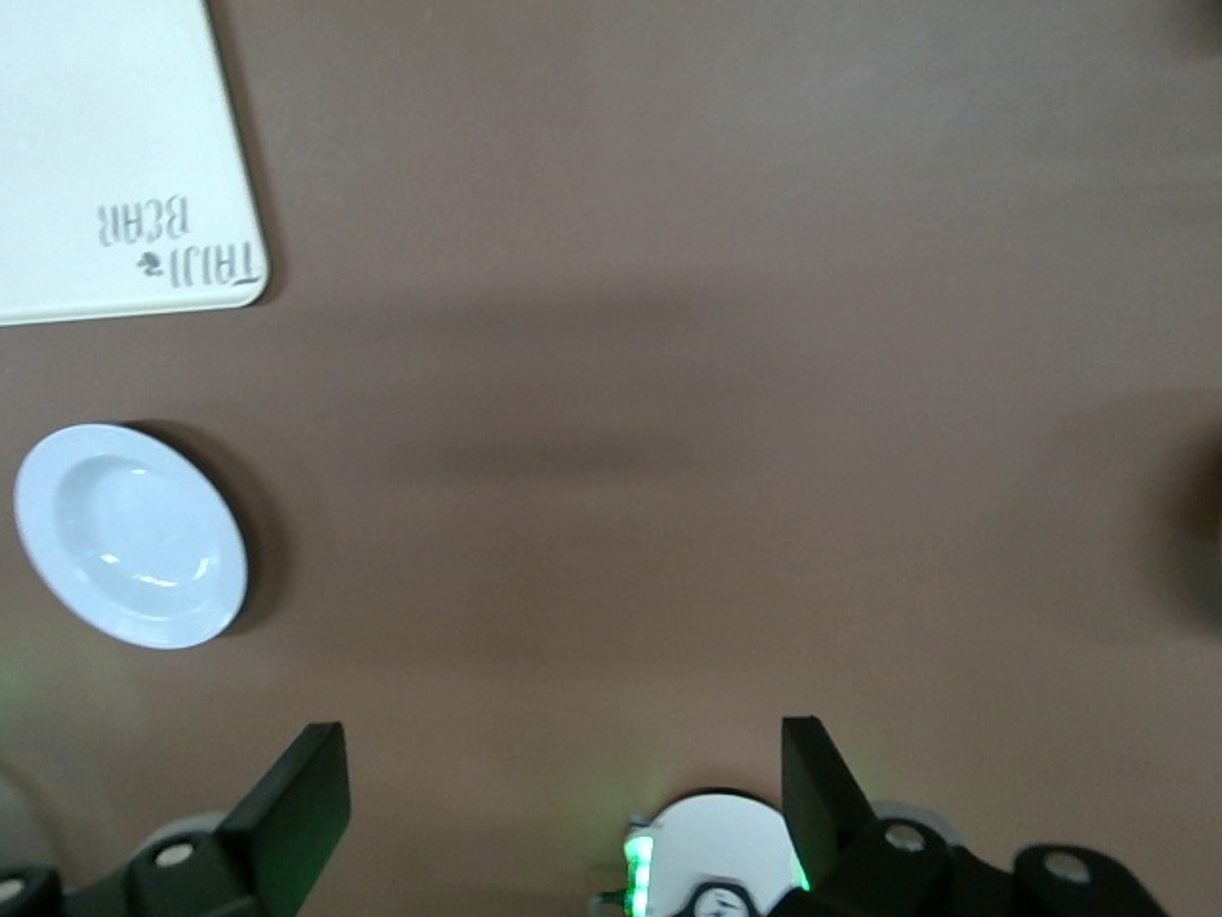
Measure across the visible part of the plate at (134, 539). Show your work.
True size ≈ 21.9 cm
Edge pixels: (39, 444), (224, 629)
Size in the image = sqrt((224 - 39)^2 + (629 - 444)^2) = 262 px
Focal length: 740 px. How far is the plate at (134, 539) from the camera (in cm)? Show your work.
Distance = focal length * true size / size in the image = 740 * 21.9 / 262 = 61.9 cm
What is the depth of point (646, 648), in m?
0.635
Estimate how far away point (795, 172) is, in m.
0.485
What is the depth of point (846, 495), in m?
0.557
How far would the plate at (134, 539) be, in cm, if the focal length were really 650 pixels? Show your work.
Distance = focal length * true size / size in the image = 650 * 21.9 / 262 = 54.3 cm
